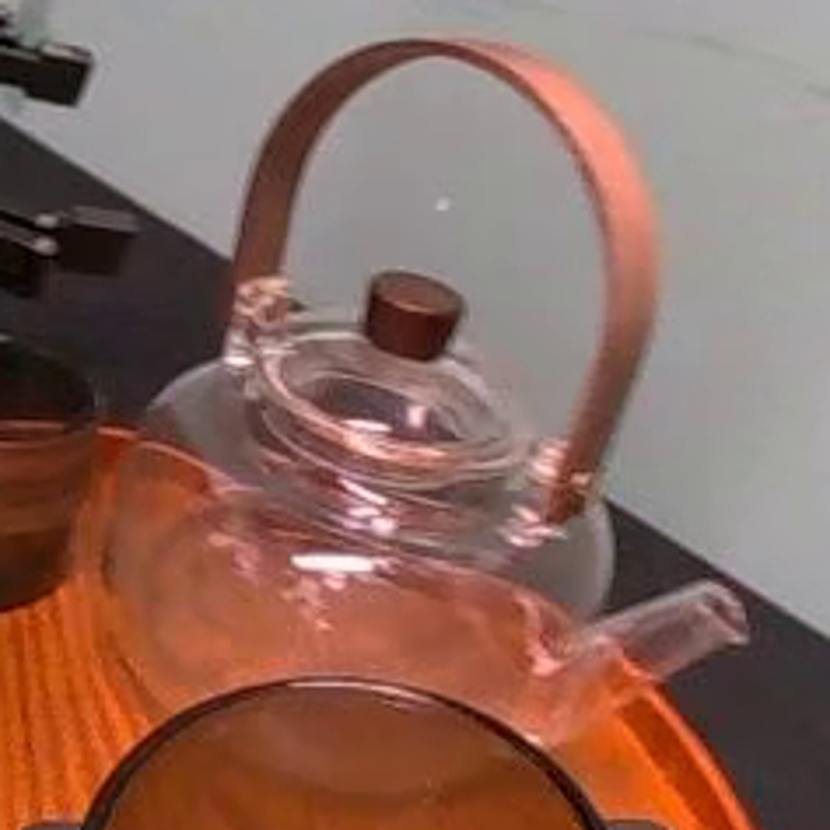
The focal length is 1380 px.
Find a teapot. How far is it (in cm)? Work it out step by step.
Position in the image: (344, 506)
Edge pixels: (118, 472), (641, 355)
Size in pixels = sqrt((641 - 118)**2 + (472 - 355)**2) = 536 px
Real size ~ 14.5 cm
Distance = focal length * real size / size in pixels = 1380 * 14.5 / 536 = 37.3 cm
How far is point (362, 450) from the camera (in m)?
0.351
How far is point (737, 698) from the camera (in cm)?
45.7
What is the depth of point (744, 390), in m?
0.534
